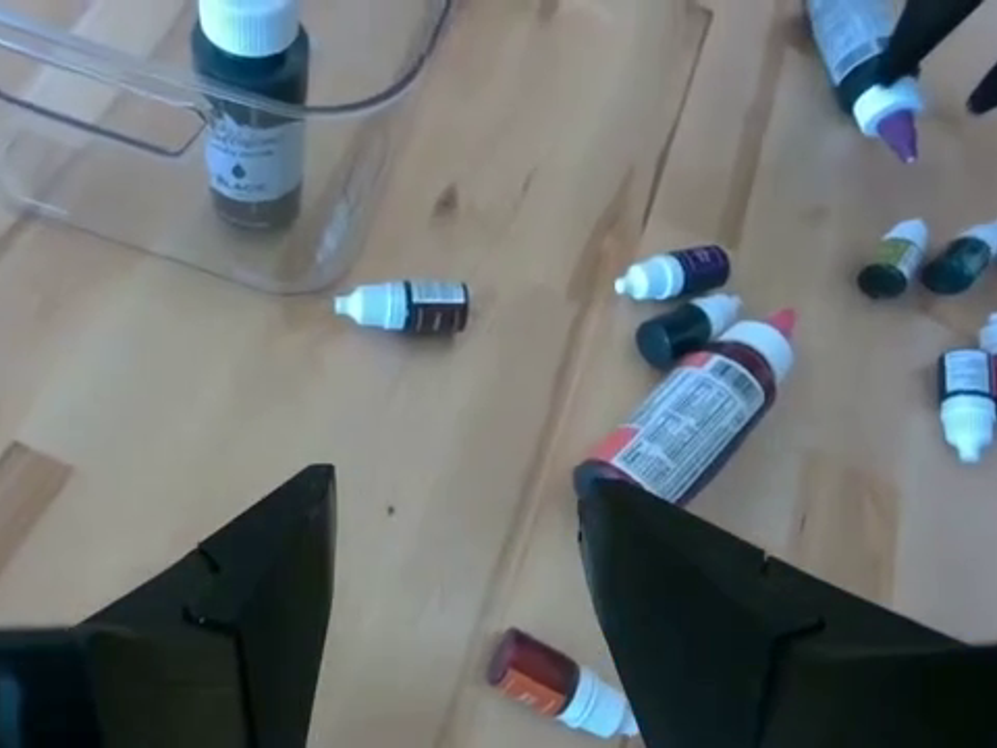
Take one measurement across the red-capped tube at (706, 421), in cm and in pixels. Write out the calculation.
True size ≈ 3.3 cm
Edges: (663, 380), (735, 449)
Size in the image = √((735 − 663)² + (449 − 380)²) = 100 px
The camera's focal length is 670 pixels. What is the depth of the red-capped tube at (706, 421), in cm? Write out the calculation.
Depth = focal length × true size ÷ size in the image = 670 × 3.3 ÷ 100 = 22.1 cm
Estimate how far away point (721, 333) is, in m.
0.266
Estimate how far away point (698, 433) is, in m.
0.226
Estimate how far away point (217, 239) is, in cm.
26.2
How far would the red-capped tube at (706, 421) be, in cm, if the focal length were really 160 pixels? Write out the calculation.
Depth = focal length × true size ÷ size in the image = 160 × 3.3 ÷ 100 = 5.3 cm
